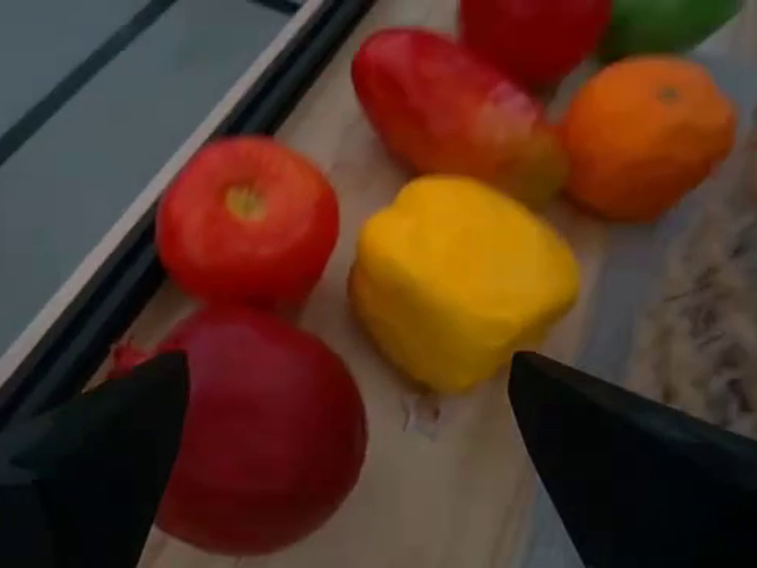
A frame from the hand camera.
Which direction, up or down in its own view, must the hand go to point right at the dark red fruit at (262, 426)?
down
To center the gripper on the dark red fruit at (262, 426), go left or right?
left
Along the line the hand is pointing, how far ahead of the fingertips does the dark red fruit at (262, 426) lie, in m? Round it.
0.01
